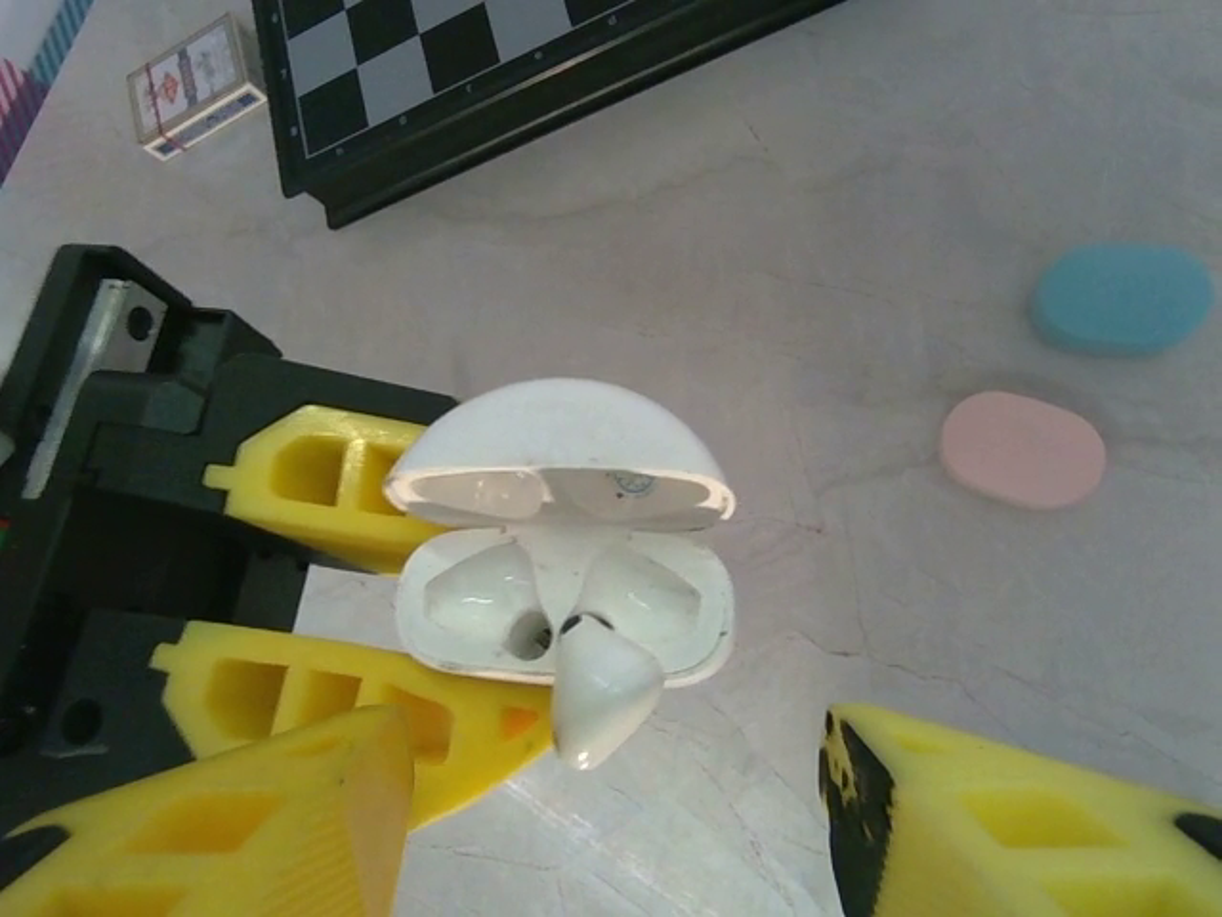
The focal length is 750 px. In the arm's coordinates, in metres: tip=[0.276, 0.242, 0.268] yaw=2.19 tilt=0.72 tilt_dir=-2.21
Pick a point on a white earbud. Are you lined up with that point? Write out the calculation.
White earbud: at (608, 679)
Where the gripper would land if lowered vertically: (614, 744)
Offset right in the image ≈ 0.001 m
Offset up in the image ≈ 0.008 m
Image right, in the arm's axes = (cos(yaw), sin(yaw)) = (cos(2.19), sin(2.19)) = (-0.580, 0.814)
Image up, in the arm's axes = (-sin(yaw), cos(yaw)) = (-0.814, -0.580)
Move = offset right × image right + offset up × image up = 0.001 × (-0.580, 0.814) + 0.008 × (-0.814, -0.580) = (-0.007, -0.004) m
Goal = tip + move = (0.276, 0.242) + (-0.007, -0.004) = (0.269, 0.238) m
Length of the move = √((-0.007)² + (-0.004)²) = 0.008 m
Lined up (within 0.02 m)? 0.008 < 0.02, so yes
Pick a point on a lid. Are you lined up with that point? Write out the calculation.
Lid: at (545, 449)
Where the gripper would land if lowered vertically: (614, 744)
Offset right in the image ≈ -0.006 m
Offset up in the image ≈ 0.036 m
Image right, in the arm's axes = (cos(yaw), sin(yaw)) = (cos(2.19), sin(2.19)) = (-0.580, 0.814)
Image up, in the arm's axes = (-sin(yaw), cos(yaw)) = (-0.814, -0.580)
Move = offset right × image right + offset up × image up = -0.006 × (-0.580, 0.814) + 0.036 × (-0.814, -0.580) = (-0.026, -0.026) m
Goal = tip + move = (0.276, 0.242) + (-0.026, -0.026) = (0.250, 0.216) m
Length of the move = √((-0.026)² + (-0.026)²) = 0.037 m
Lined up (within 0.02 m)? 0.037 ≥ 0.02, so no
